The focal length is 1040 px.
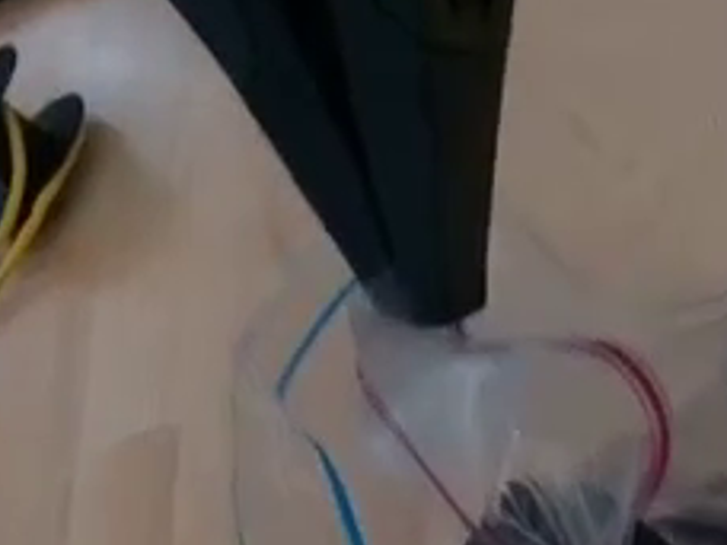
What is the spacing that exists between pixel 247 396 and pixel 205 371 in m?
0.02

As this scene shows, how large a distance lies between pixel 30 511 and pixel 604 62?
239 mm

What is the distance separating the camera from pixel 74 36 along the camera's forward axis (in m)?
0.50

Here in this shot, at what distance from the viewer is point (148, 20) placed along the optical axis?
1.559 ft

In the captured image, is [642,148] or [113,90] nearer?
[642,148]

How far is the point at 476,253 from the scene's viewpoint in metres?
0.14

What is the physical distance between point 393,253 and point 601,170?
0.18m

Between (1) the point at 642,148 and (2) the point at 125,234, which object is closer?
(1) the point at 642,148

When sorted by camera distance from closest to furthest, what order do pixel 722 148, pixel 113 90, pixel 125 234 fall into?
pixel 722 148, pixel 125 234, pixel 113 90

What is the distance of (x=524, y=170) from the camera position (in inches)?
12.34

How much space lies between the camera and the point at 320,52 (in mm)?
128

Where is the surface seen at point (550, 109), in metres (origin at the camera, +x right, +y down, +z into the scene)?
(0.059, -0.050, 0.322)

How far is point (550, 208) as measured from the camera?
0.988 ft

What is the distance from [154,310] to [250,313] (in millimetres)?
44

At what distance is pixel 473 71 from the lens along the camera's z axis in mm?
130

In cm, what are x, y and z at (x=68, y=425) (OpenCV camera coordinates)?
(-10.1, 5.4, 36.6)

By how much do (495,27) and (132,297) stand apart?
271 mm

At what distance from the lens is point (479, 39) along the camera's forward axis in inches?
5.14

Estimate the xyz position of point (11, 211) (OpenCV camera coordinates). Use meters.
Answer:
(-0.135, -0.022, 0.421)

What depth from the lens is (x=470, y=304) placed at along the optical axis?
0.14 metres

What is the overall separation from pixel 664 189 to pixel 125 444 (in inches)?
7.50

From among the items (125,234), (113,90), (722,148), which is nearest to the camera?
(722,148)

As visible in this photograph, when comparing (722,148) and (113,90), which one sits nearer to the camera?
(722,148)
